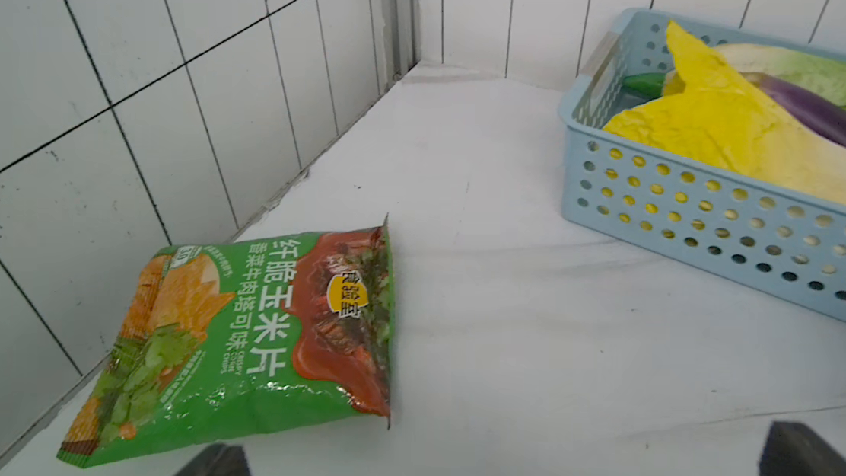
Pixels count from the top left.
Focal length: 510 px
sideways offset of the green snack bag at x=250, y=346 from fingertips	Left 4 inches
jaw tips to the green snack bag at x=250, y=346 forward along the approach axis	5 inches
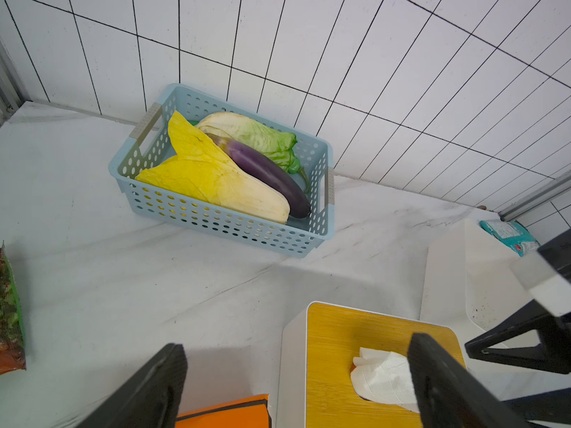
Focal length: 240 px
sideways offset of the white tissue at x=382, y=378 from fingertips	Right 4 inches
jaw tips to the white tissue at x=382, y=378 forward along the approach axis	3 inches
